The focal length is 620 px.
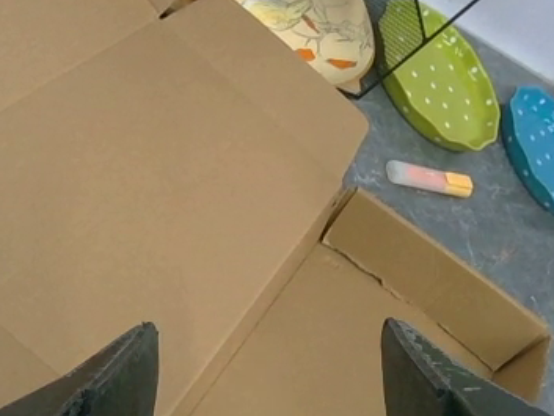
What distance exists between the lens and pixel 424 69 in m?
0.705

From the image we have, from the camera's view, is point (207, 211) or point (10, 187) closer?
point (10, 187)

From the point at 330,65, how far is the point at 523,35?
466 millimetres

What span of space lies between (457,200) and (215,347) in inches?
15.56

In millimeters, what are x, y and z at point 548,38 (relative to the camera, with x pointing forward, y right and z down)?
(908, 392, -244)

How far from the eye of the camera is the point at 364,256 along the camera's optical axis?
0.489 meters

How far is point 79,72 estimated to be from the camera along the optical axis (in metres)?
0.393

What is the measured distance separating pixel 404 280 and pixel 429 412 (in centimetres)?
39.3

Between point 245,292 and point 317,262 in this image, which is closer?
point 245,292

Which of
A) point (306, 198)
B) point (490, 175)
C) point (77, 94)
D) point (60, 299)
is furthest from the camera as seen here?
point (490, 175)

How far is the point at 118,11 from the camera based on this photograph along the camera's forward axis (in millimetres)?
436

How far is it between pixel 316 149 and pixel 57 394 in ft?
1.228

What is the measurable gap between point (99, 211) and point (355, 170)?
0.283 m

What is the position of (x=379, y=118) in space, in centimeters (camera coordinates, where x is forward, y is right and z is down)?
(62.9, 10.2, -8.9)

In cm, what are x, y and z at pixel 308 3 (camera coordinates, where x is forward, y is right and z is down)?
(59.0, 2.9, -18.9)

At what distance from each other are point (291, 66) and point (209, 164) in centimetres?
11.8

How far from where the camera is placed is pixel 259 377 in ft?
1.340

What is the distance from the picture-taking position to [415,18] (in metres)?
0.711

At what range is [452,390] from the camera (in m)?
0.099

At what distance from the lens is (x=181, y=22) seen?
46.2 centimetres

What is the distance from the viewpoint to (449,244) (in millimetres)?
611

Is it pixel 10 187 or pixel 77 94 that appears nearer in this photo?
pixel 10 187

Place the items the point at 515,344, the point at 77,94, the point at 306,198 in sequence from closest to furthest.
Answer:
the point at 77,94, the point at 306,198, the point at 515,344
